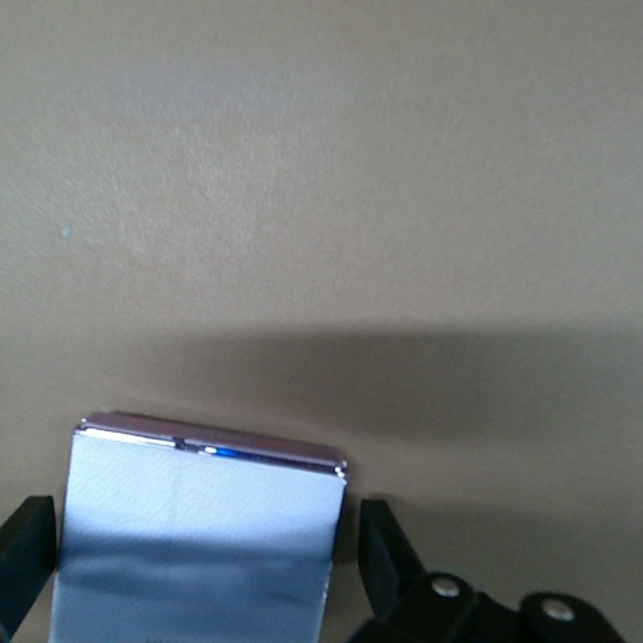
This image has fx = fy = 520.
the phone at (197, 536) depth (from camera): 136 millimeters
